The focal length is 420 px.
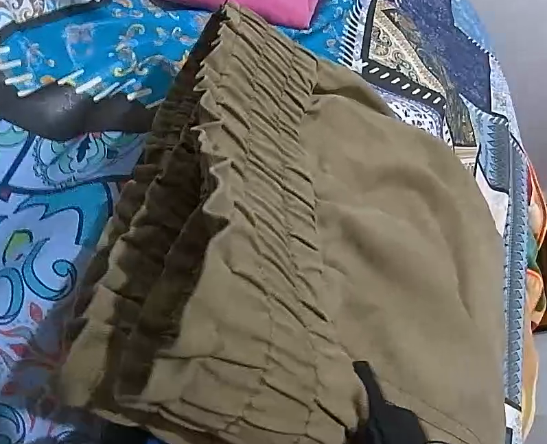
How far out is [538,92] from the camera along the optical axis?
5.336 feet

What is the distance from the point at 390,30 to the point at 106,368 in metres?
0.381

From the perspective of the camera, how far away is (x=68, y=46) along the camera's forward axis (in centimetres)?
19.7

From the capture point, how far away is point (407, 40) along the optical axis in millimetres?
363

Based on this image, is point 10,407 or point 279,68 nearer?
point 10,407

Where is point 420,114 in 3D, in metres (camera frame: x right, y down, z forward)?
(0.107, -0.080, 0.289)

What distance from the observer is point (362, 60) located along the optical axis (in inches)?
12.81

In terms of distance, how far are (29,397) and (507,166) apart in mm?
619

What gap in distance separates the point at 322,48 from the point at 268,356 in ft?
0.952

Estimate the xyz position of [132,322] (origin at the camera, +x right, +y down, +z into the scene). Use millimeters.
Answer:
(-31, 22, 87)

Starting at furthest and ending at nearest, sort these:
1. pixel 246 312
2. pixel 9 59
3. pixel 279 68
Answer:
pixel 9 59, pixel 279 68, pixel 246 312

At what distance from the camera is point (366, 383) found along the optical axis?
0.315 feet

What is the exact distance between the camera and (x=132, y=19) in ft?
0.752

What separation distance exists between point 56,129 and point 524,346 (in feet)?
1.862

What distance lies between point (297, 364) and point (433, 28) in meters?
0.649

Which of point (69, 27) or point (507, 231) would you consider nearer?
point (69, 27)

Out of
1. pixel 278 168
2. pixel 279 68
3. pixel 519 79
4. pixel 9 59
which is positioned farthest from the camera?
pixel 519 79

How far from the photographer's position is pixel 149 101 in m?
0.182

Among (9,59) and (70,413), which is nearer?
(70,413)

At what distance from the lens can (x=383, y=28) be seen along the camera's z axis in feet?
1.179

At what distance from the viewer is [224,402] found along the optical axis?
74mm

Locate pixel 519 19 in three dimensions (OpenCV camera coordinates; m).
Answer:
(0.979, -0.843, 1.348)

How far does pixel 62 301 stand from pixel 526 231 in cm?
61.5
